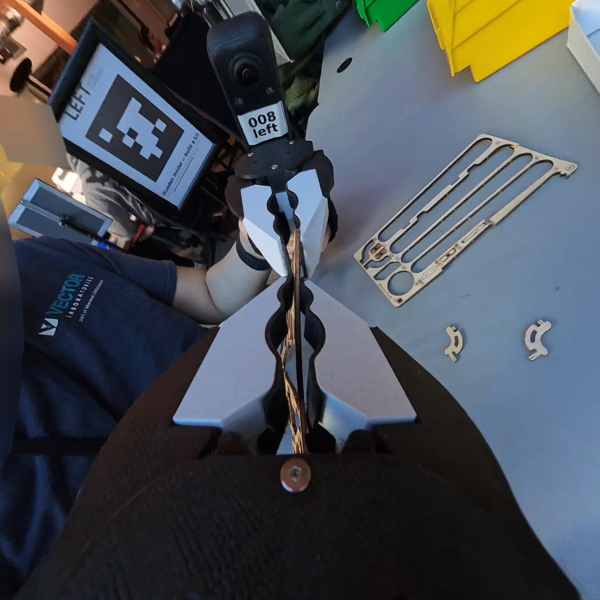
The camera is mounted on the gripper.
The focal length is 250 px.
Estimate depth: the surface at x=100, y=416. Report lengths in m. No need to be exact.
Somewhere near 0.28m.
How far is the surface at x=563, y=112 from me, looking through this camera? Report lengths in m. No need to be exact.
0.21m or so.
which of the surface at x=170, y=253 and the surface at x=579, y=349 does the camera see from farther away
I'd go with the surface at x=170, y=253.
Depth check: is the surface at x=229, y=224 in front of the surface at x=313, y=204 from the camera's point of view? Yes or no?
no
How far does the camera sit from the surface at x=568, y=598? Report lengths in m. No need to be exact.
0.04m.
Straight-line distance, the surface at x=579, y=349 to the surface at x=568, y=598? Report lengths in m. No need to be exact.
roughly 0.17m
